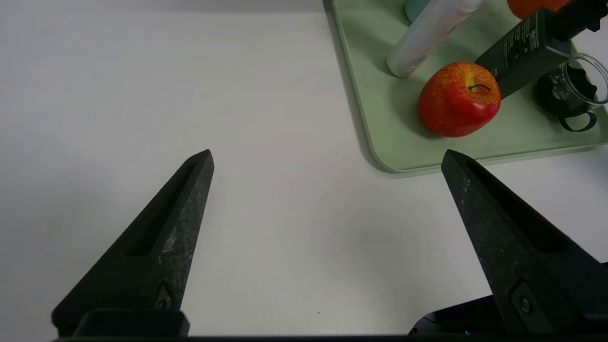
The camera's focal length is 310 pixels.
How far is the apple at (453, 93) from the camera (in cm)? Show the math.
Physical size ≈ 7.4 cm
Edge pixels: (436, 72), (480, 128)
Size in pixels = √((480 - 436)² + (128 - 72)²) = 71 px
Distance = focal length · physical size / size in pixels = 310 · 7.4 / 71 = 32.3 cm
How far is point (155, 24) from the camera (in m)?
0.334
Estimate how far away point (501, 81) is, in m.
0.361
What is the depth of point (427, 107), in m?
0.340
